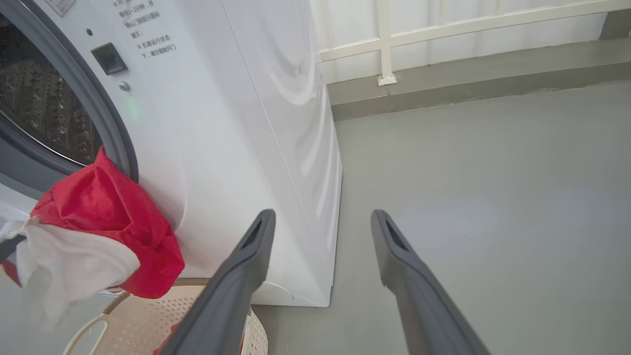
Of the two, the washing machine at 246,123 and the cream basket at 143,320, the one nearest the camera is the washing machine.
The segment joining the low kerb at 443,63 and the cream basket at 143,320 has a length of 1414 millimeters.
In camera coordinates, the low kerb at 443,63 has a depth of 1087 millimeters.
